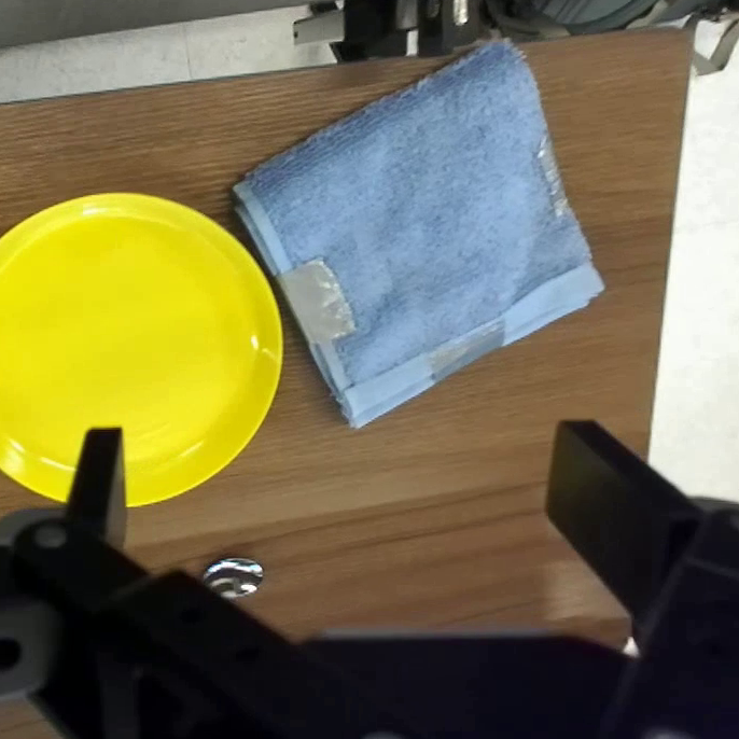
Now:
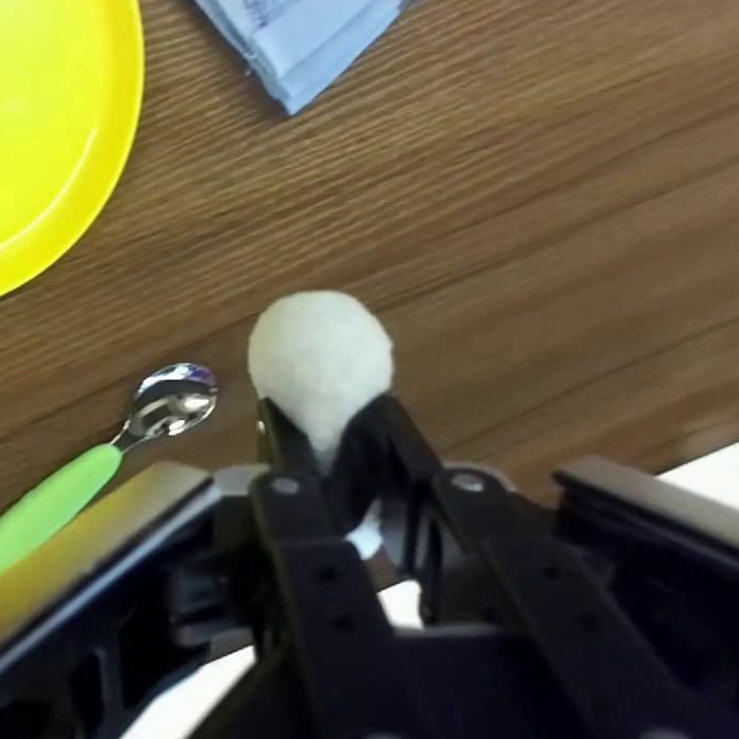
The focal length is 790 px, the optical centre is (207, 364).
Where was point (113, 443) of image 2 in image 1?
hidden
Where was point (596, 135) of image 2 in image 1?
[530, 466]
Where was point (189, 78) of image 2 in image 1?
[294, 389]
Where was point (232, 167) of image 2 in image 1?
[304, 444]
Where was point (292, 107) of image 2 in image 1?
[353, 425]
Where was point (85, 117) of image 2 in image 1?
[228, 407]
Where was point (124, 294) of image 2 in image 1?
[214, 505]
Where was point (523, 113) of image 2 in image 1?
[489, 446]
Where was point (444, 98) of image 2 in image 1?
[444, 429]
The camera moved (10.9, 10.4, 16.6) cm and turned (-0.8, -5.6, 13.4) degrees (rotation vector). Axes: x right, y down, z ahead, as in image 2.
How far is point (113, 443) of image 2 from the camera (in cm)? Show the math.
Same point in image 1: hidden, so can't triangulate
Depth by eye ~ 34.9 cm
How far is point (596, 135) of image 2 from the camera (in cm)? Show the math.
Same point in image 1: (530, 466)
Lens distortion: small
Without the rotation = (530, 466) rotated by (0.8, 5.6, -13.4) degrees = (638, 369)
Parallax in y = 369 - 135 = 234 px
Pixels from centre = 369 - 364 = 5 px
Depth = (focal length * move down - pixels from centre * move ahead) / parallax = (790 * 10.4 - 5 * 16.6) / 234 = (8216 - 83) / 234 = 8133 / 234 = 34.8 cm
